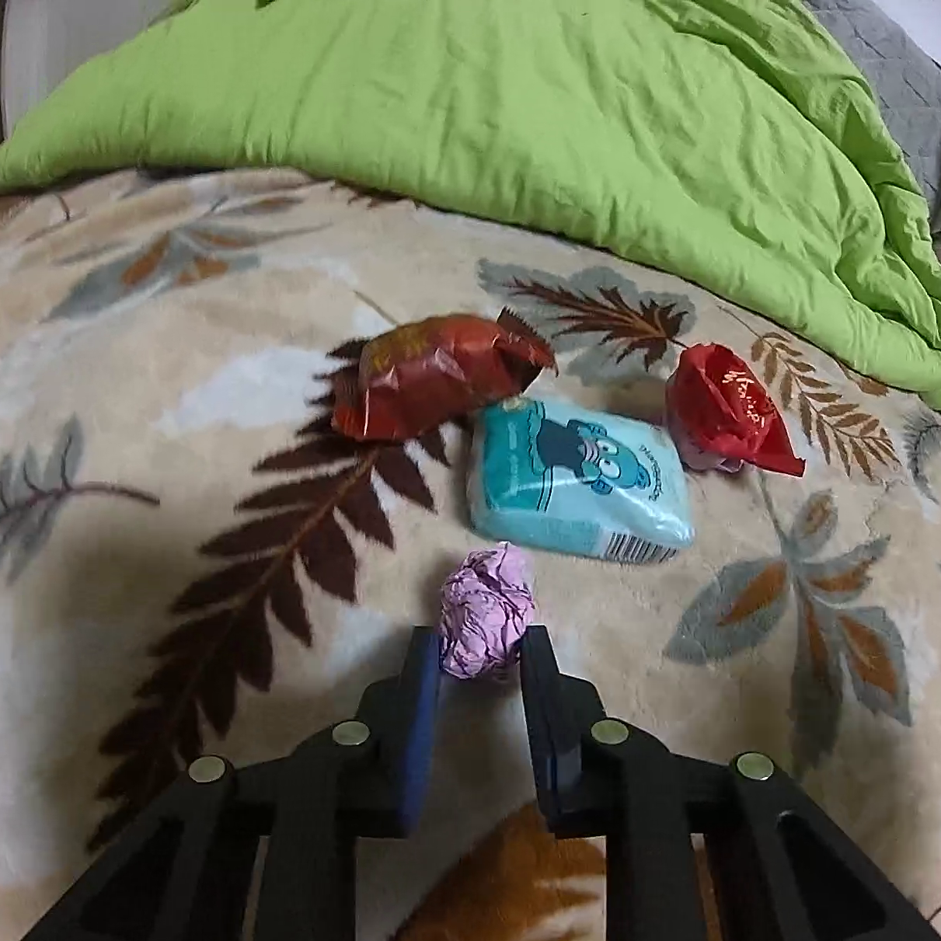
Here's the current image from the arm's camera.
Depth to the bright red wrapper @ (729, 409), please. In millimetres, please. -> 157 millimetres.
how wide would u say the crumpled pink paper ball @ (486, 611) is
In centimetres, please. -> 2.4 centimetres.
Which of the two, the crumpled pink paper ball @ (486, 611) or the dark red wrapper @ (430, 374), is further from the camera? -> The dark red wrapper.
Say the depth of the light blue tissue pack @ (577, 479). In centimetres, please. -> 14.3 centimetres.
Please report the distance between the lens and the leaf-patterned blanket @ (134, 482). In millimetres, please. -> 119 millimetres.
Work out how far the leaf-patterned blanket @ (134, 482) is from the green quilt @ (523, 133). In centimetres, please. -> 32.6 centimetres.
